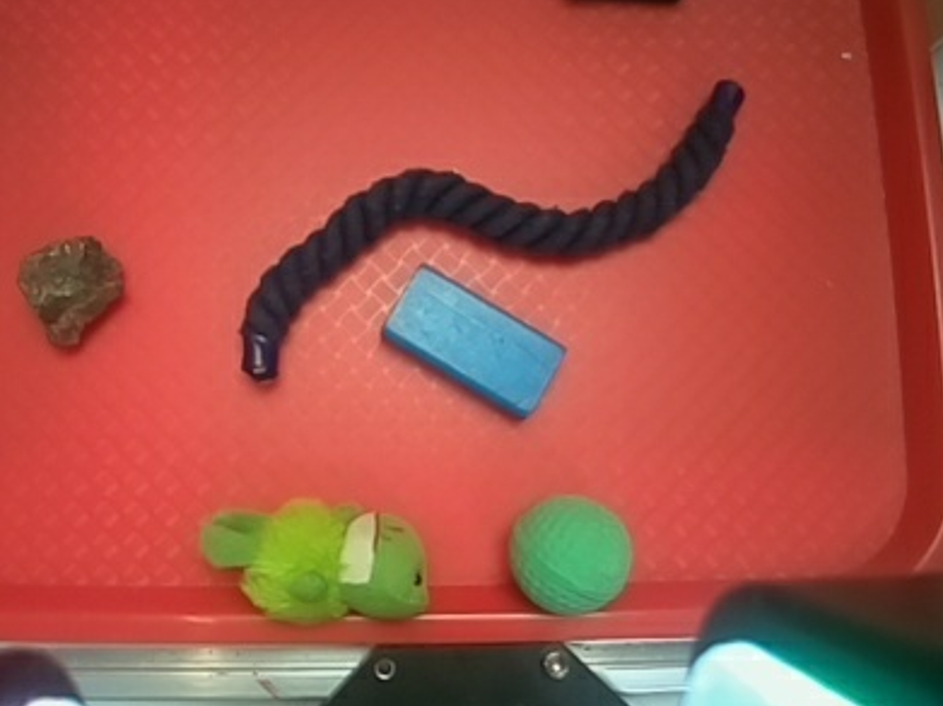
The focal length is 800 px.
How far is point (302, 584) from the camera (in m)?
0.248
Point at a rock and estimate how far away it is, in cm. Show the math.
Location: (68, 290)
Opposite edges: (34, 312), (116, 261)
Apparent size = √((116 − 34)² + (312 − 261)²) = 97 px
True size ≈ 3.3 cm
Depth = focal length × true size ÷ apparent size = 800 × 3.3 ÷ 97 = 27.2 cm
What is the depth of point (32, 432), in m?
0.284
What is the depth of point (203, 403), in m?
0.287
